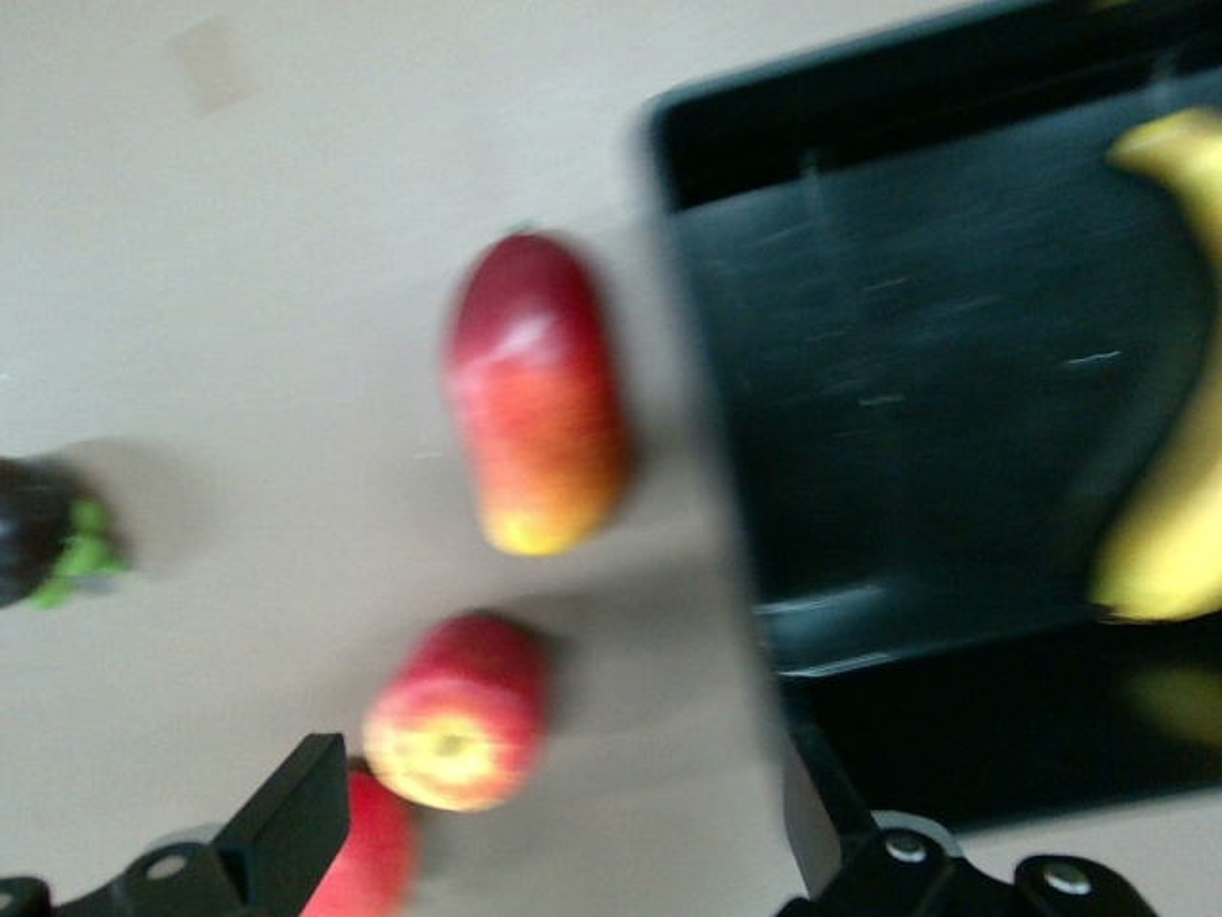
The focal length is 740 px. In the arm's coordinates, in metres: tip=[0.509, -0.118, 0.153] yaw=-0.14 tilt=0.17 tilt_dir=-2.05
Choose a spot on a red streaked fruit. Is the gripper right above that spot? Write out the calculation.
Red streaked fruit: at (531, 392)
Going straight down, the gripper lands at: (613, 520)
Offset right in the image ≈ -0.023 m
Offset up in the image ≈ 0.064 m
Image right, in the arm's axes = (cos(yaw), sin(yaw)) = (cos(-0.14), sin(-0.14)) = (0.990, -0.140)
Image up, in the arm's axes = (-sin(yaw), cos(yaw)) = (0.140, 0.990)
Move = offset right · image right + offset up · image up = -0.023 · (0.990, -0.140) + 0.064 · (0.140, 0.990) = (-0.014, 0.067) m
New position = tip + move = (0.509, -0.118) + (-0.014, 0.067) = (0.495, -0.051) m
Distance to move = √((-0.014)² + 0.067²) = 0.068 m
Lined up (within 0.02 m)? 0.068 ≥ 0.02, so no
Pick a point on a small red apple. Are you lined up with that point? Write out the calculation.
Small red apple: at (455, 721)
Going straight down, the gripper lands at: (613, 520)
Offset right in the image ≈ -0.057 m
Offset up in the image ≈ -0.061 m
Image right, in the arm's axes = (cos(yaw), sin(yaw)) = (cos(-0.14), sin(-0.14)) = (0.990, -0.140)
Image up, in the arm's axes = (-sin(yaw), cos(yaw)) = (0.140, 0.990)
Move = offset right · image right + offset up · image up = -0.057 · (0.990, -0.140) + (-0.061) · (0.140, 0.990) = (-0.065, -0.052) m
New position = tip + move = (0.509, -0.118) + (-0.065, -0.052) = (0.444, -0.170) m
Distance to move = √((-0.065)² + (-0.052)²) = 0.083 m
Lined up (within 0.02 m)? 0.083 ≥ 0.02, so no
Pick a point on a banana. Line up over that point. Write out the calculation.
Banana: at (1159, 554)
Going straight down, the gripper lands at: (613, 520)
Offset right in the image ≈ 0.214 m
Offset up in the image ≈ -0.005 m
Image right, in the arm's axes = (cos(yaw), sin(yaw)) = (cos(-0.14), sin(-0.14)) = (0.990, -0.140)
Image up, in the arm's axes = (-sin(yaw), cos(yaw)) = (0.140, 0.990)
Move = offset right · image right + offset up · image up = 0.214 · (0.990, -0.140) + (-0.005) · (0.140, 0.990) = (0.211, -0.035) m
New position = tip + move = (0.509, -0.118) + (0.211, -0.035) = (0.720, -0.153) m
Distance to move = √(0.211² + (-0.035)²) = 0.214 m
Lined up to begin with (within 0.02 m)? 0.214 ≥ 0.02, so no
